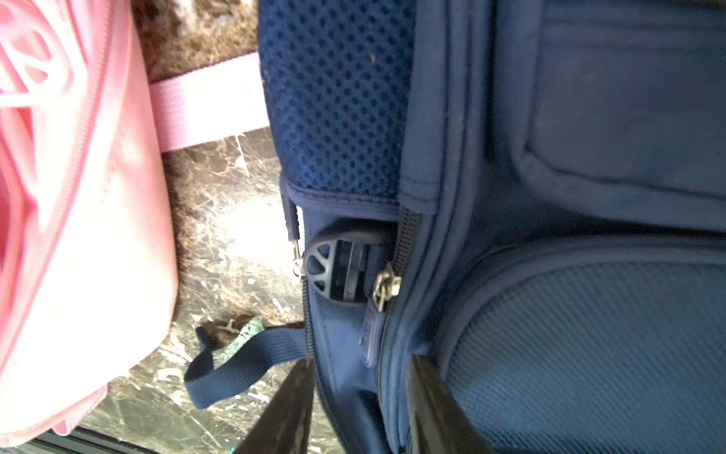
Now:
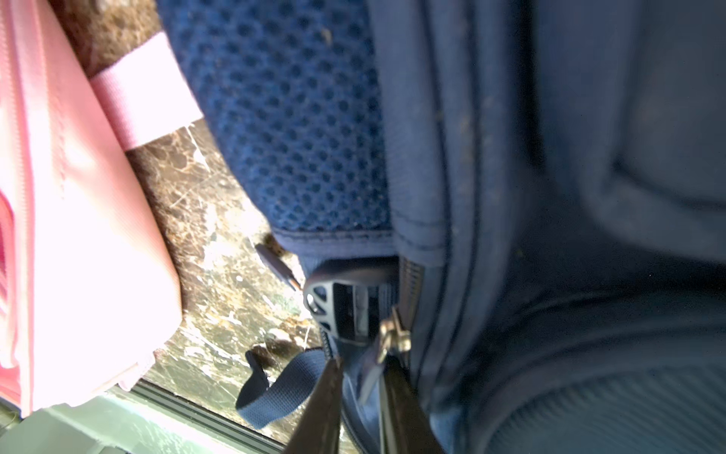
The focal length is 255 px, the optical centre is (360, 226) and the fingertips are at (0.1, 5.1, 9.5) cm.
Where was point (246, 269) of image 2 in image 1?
[262, 271]
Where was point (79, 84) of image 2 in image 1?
[143, 89]
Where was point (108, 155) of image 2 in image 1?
[152, 154]
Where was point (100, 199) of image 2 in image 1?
[137, 195]
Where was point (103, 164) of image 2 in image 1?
[148, 162]
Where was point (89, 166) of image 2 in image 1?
[136, 163]
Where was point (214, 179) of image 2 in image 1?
[251, 183]
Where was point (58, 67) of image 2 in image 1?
[134, 74]
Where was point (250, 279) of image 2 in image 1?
[262, 281]
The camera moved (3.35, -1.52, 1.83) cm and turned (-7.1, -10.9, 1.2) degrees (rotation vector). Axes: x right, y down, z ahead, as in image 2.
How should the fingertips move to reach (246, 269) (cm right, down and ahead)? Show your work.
In image 1: (262, 271)
Lens distortion: small
Corrected for the turn = (262, 271) rotated by (7.1, 10.9, -1.2) degrees = (316, 239)
Shift in x = 316 - 246 = 70 px
Pixels from centre = 316 - 360 = -44 px
Depth = (focal length × move right - pixels from centre × move ahead) / shift = (255 × 3.35 - (-44) × 1.83) / 70 = (854.25 - (-80.52)) / 70 = 934.77 / 70 = 13.4 cm
Right of the camera ≈ -5.9 cm
Down from the camera ≈ 2.1 cm
From the fingertips = (right, down, depth) - fingertips = (-5.9, 2.1, 13.4) - (0.1, 5.1, 9.5) = (-6.0, -3.0, 3.9) cm
Is that point where the fingertips would close? no
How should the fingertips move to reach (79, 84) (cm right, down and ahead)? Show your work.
In image 1: (143, 89)
Lens distortion: small
Corrected for the turn = (143, 89) rotated by (7.1, 10.9, -1.2) degrees = (202, 71)
Shift in x = 202 - 79 = 123 px
Pixels from centre = 202 - 360 = -158 px
Depth = (focal length × move right - pixels from centre × move ahead) / shift = (255 × 3.35 - (-158) × 1.83) / 123 = (854.25 - (-289.14)) / 123 = 1143.39 / 123 = 9.3 cm
Right of the camera ≈ -10.3 cm
Down from the camera ≈ -4.9 cm
From the fingertips = (right, down, depth) - fingertips = (-10.3, -4.9, 9.3) - (0.1, 5.1, 9.5) = (-10.4, -10.0, -0.2) cm
Is that point where the fingertips would close? no
